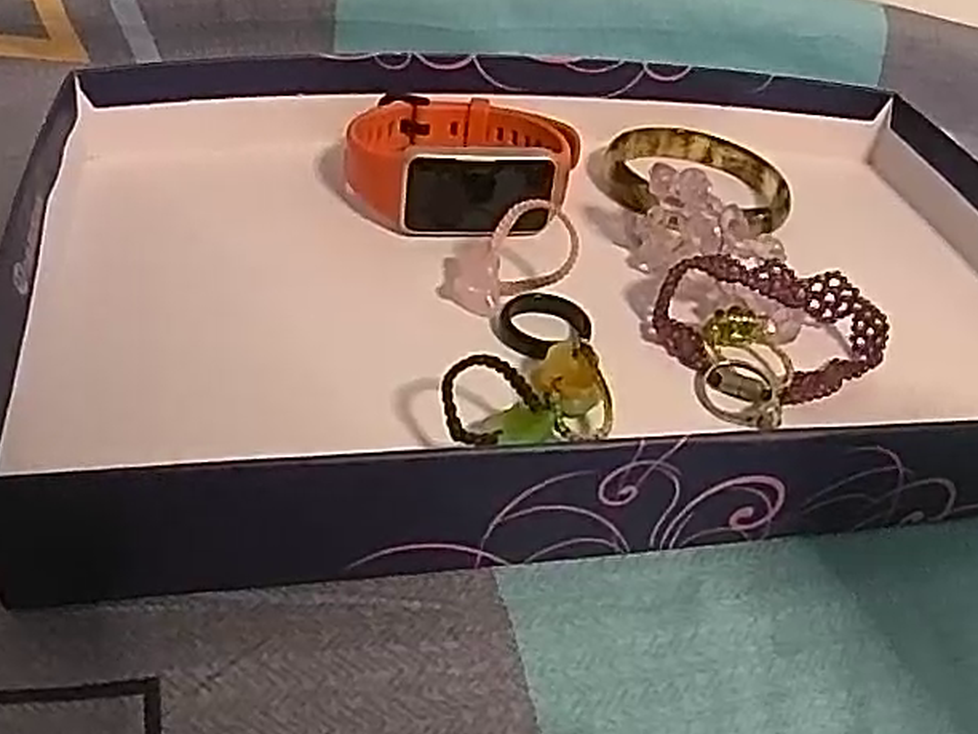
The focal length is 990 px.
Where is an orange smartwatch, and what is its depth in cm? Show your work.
Location: (432, 167)
Edges: (344, 165), (573, 169)
Size in the image = sqrt((573 - 344)^2 + (169 - 165)^2) = 229 px
True size: about 6.2 cm
Depth = focal length * true size / size in the image = 990 * 6.2 / 229 = 26.8 cm
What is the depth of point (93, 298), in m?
0.23
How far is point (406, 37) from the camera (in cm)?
35.8
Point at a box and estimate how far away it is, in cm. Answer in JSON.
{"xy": [210, 360], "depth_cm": 21.8}
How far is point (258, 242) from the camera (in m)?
0.25
